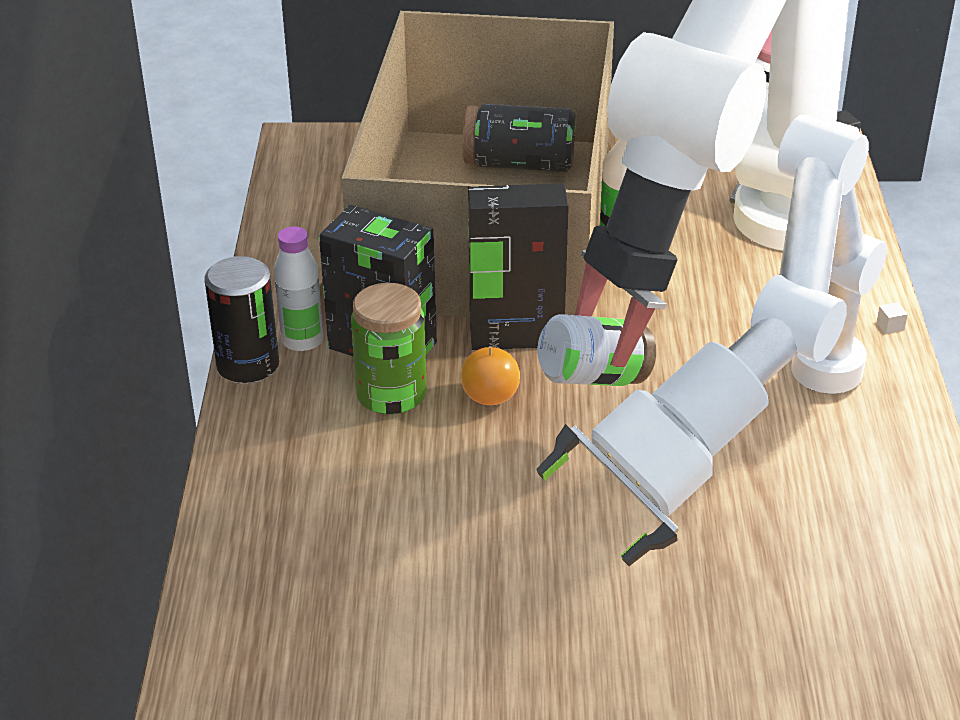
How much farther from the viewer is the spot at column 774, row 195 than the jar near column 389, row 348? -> 0.27 m
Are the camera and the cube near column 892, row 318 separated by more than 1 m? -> Yes
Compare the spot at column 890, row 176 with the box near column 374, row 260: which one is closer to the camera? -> The box near column 374, row 260
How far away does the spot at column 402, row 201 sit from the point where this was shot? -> 1.72 m
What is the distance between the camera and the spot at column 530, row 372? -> 1.73 m
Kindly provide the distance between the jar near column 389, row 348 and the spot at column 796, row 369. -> 0.43 m
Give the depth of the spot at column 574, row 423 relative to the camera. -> 1.66 m
